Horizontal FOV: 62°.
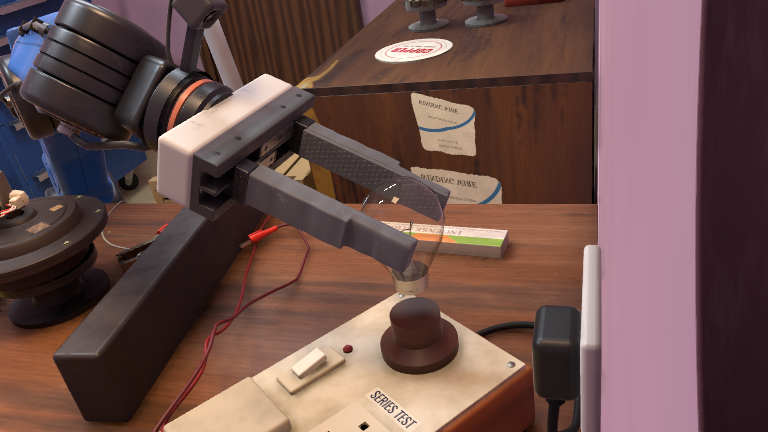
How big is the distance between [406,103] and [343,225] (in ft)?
2.811

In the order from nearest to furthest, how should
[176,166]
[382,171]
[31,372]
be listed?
1. [176,166]
2. [382,171]
3. [31,372]

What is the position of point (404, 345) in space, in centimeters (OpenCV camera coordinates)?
(1.5, 9.6, 47.8)

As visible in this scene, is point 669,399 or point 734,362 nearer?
point 669,399

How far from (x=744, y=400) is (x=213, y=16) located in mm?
467

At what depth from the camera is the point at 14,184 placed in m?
2.377

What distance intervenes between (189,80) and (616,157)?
0.418 meters

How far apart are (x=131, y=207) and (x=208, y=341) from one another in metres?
0.468

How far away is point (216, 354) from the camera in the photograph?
2.043 feet

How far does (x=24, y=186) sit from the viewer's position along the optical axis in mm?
2377

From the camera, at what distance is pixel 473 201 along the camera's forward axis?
4.288 feet

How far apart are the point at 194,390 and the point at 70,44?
310 mm

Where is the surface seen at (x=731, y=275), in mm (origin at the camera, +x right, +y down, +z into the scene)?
(277, 47, 515)

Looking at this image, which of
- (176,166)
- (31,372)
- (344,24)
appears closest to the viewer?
(176,166)

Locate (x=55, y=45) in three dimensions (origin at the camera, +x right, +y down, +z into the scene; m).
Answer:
(-0.235, -0.122, 0.462)

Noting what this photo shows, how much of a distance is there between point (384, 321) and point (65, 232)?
1.236 feet

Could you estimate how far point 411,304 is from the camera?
492 mm

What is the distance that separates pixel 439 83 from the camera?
120.2cm

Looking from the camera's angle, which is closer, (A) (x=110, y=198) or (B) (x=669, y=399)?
(B) (x=669, y=399)

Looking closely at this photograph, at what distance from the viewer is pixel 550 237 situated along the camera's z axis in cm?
71.4

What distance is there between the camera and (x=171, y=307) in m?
0.629

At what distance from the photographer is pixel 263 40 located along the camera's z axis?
3364mm

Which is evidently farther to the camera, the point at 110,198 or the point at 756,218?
the point at 110,198
